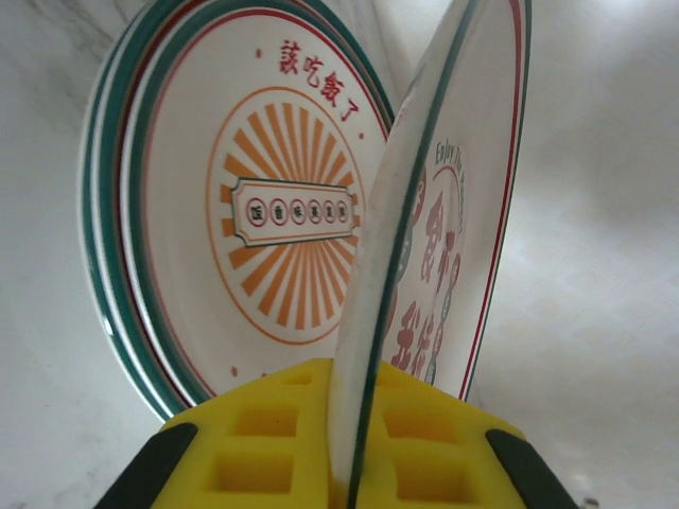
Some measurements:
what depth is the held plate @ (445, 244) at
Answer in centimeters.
About 15.3 centimeters from the camera.
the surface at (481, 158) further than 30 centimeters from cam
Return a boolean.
false
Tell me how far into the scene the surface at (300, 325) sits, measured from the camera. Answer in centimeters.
About 17.8 centimeters.
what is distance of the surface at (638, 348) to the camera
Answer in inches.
I'd estimate 14.4 inches.
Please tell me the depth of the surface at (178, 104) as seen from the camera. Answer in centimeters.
It's roughly 12.2 centimeters from the lens.
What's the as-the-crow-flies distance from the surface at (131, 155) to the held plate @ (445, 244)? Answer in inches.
They're about 4.2 inches apart.
